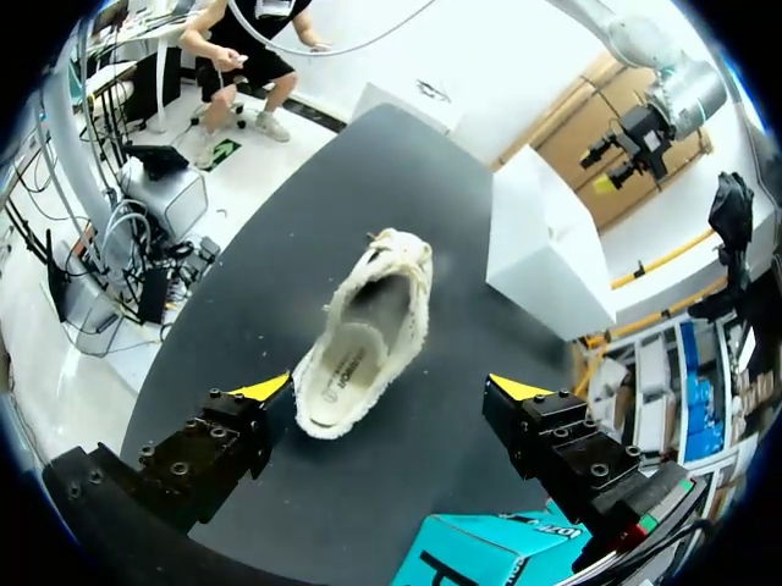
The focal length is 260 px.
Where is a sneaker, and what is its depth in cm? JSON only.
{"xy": [361, 336], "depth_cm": 26.5}
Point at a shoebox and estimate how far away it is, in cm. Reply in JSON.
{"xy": [544, 244], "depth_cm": 32.8}
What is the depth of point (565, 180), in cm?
108.8
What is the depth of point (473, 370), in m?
0.354
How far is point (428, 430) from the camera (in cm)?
29.0
